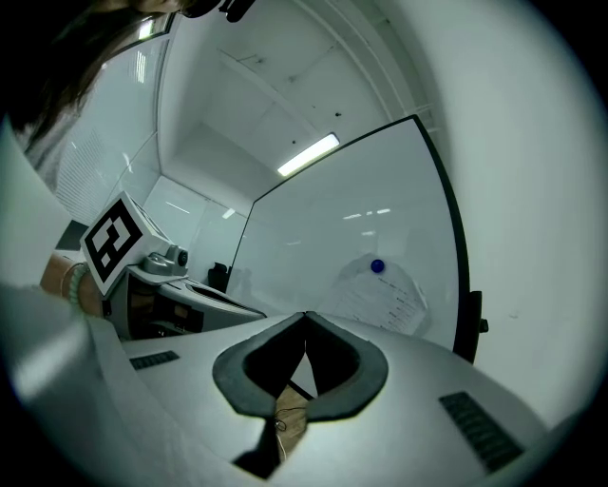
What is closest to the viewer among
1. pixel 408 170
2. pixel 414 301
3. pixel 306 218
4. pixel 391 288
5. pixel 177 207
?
pixel 414 301

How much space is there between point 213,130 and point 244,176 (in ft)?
3.703

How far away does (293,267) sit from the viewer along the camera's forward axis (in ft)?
1.662

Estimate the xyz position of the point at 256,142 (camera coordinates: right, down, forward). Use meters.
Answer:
(-0.898, -1.782, 2.184)

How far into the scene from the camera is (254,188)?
2678mm

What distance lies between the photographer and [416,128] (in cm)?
31.9

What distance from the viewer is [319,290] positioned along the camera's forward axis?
0.392 metres

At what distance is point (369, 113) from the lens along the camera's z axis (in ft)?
4.812

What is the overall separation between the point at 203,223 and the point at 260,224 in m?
1.929

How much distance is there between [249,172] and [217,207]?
0.953 metres

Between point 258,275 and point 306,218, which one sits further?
point 258,275

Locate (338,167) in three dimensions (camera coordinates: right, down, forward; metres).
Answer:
(0.127, -0.291, 0.519)

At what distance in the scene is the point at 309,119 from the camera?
1728 mm

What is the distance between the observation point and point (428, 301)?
20.5 centimetres

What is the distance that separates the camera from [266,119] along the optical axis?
176.5cm

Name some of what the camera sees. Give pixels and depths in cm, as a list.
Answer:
- paper [380, 299]: 27.3 cm

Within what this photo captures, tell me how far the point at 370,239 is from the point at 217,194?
271.5cm

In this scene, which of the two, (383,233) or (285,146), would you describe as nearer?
(383,233)
